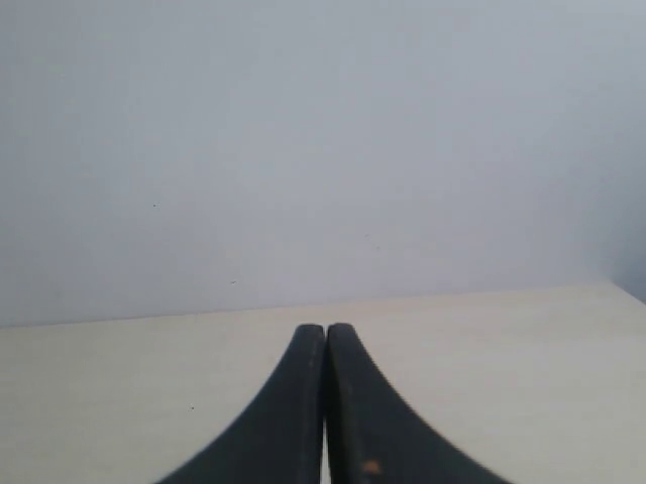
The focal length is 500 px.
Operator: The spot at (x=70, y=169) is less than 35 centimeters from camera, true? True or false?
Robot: false
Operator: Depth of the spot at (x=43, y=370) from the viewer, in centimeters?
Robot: Estimated at 59.6 centimeters.
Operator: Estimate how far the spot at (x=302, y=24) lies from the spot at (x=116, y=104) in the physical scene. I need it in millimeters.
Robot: Approximately 242 millimeters.
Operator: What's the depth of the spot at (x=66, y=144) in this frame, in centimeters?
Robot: It's roughly 62.2 centimeters from the lens.
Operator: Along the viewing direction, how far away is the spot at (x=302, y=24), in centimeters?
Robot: The spot at (x=302, y=24) sits about 56.1 centimeters away.
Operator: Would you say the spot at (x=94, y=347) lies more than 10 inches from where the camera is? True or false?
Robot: true
